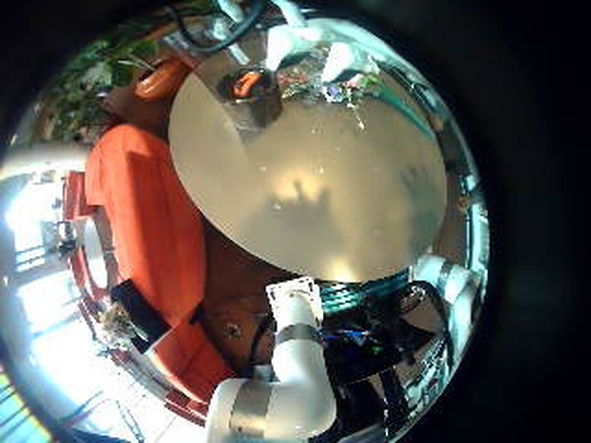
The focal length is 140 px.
The camera is separated from the sofa @ column 148, row 203 by 0.622m.
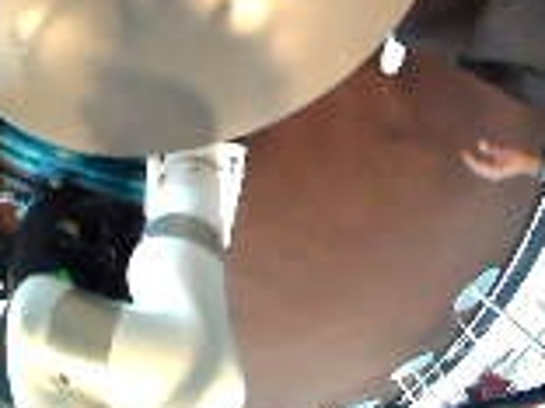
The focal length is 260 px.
The camera is separated from the spot at pixel column 452, row 162 by 1.413m.
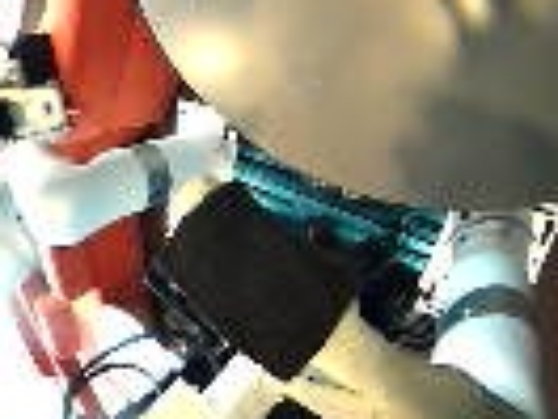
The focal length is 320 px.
The camera is separated from the spot at pixel column 141, row 171 by 0.399m.
